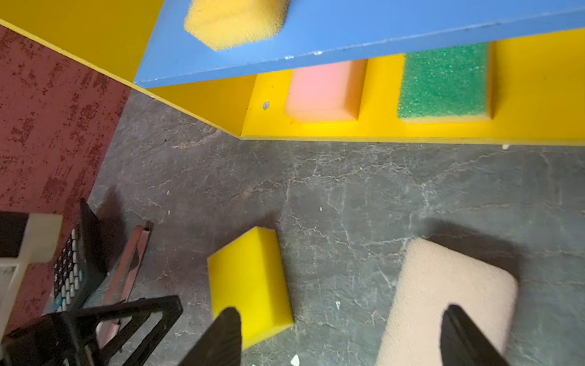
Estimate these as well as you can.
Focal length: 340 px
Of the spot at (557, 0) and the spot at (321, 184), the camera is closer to the spot at (557, 0).
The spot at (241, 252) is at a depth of 34 cm.
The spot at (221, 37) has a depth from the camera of 22 cm.
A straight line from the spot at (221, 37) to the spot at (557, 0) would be 19 cm long.
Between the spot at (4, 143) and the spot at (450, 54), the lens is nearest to the spot at (450, 54).
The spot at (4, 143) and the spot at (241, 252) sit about 52 cm from each other.
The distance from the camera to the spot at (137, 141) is 60 cm.
